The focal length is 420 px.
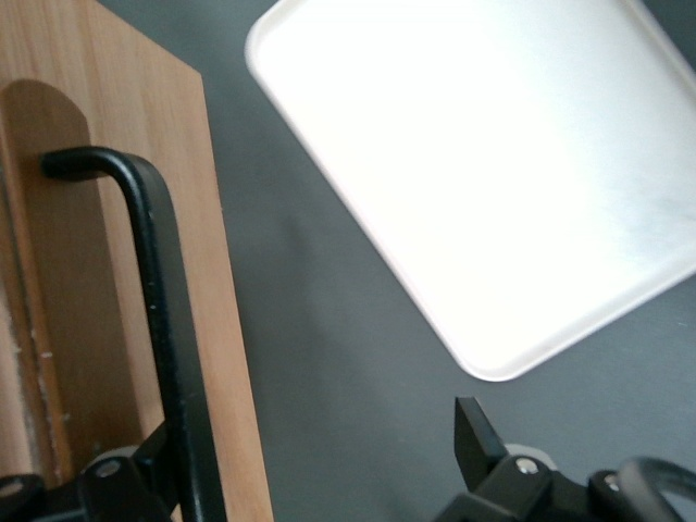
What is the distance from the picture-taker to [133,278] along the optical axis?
147 millimetres

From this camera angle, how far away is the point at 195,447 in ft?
0.372

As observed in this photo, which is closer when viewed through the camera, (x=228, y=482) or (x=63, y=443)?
(x=63, y=443)

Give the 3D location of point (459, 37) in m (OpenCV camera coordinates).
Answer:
(0.089, -0.188, 0.349)

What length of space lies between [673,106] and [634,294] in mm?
151

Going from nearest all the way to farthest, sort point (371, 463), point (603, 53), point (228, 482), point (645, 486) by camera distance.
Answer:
point (645, 486) → point (228, 482) → point (603, 53) → point (371, 463)

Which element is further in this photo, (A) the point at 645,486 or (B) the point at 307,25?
(B) the point at 307,25

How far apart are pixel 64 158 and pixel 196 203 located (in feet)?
0.269

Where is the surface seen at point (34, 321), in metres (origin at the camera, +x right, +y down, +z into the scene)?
(-0.082, 0.015, 0.107)

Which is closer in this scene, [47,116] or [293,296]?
[47,116]

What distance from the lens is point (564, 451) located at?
14.37 inches

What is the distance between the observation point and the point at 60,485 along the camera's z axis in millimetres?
106

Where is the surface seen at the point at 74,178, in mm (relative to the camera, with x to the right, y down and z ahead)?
(-81, -24, 122)

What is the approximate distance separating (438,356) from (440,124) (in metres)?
0.205

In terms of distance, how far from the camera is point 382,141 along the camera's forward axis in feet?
1.214

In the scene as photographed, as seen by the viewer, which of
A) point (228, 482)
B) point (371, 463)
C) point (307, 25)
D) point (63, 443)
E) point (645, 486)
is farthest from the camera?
point (371, 463)

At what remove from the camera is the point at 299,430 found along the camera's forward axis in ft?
1.363

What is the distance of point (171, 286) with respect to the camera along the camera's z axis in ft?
0.376

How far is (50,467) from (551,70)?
0.393 m

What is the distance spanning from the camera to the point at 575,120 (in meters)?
0.339

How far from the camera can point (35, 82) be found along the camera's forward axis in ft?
0.398

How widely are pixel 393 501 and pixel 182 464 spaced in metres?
0.349

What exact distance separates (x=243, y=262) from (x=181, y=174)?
0.227m
